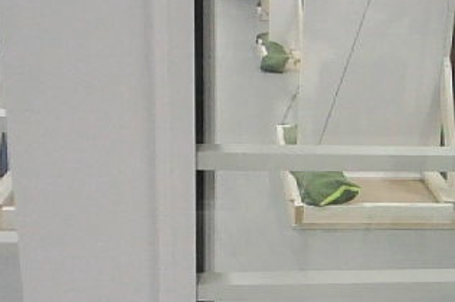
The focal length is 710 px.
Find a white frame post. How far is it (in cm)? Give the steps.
Position in the image: (97, 156)
Edge pixels: (10, 160), (195, 154)
Size in pixels = sqrt((195 - 10)**2 + (160 - 154)**2) = 185 px
True size ~ 8.3 cm
Depth = focal length * true size / size in pixels = 710 * 8.3 / 185 = 31.9 cm
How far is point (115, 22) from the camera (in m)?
0.304
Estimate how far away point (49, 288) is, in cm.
34.1
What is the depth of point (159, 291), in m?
0.351
